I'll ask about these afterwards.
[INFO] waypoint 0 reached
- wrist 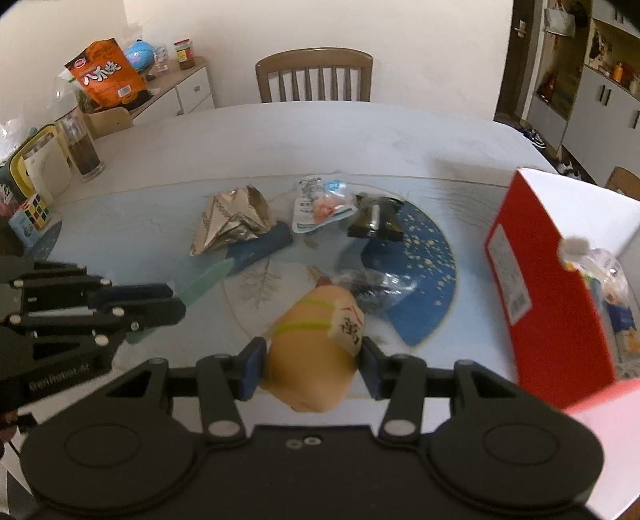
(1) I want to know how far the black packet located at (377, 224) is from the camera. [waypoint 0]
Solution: 11.4 in.
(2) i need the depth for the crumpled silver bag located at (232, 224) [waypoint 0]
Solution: 11.8 in.
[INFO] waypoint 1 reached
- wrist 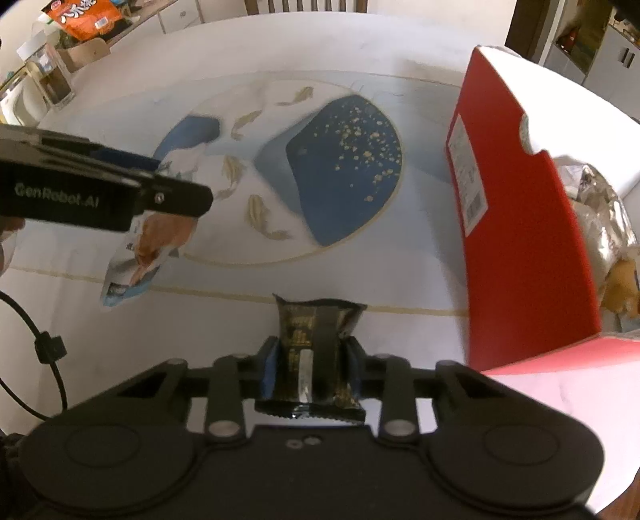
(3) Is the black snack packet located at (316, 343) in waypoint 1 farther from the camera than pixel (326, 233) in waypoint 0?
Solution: No.
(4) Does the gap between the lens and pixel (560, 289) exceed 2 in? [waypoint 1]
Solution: Yes.
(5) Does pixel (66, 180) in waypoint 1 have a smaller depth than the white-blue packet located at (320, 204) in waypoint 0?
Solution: Yes.
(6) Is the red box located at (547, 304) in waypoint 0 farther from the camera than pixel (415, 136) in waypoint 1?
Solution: No.
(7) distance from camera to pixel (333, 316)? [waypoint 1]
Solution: 5.7 in.
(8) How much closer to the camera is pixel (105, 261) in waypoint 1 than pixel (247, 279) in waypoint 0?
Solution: 3.2 in.
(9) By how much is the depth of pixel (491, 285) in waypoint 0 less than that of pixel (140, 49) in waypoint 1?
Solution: 6.6 in.
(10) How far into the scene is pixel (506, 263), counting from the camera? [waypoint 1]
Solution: 5.4 in.
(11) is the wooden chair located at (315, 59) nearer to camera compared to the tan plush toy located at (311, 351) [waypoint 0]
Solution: No.
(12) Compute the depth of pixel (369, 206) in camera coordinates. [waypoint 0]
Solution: 11.9 in.
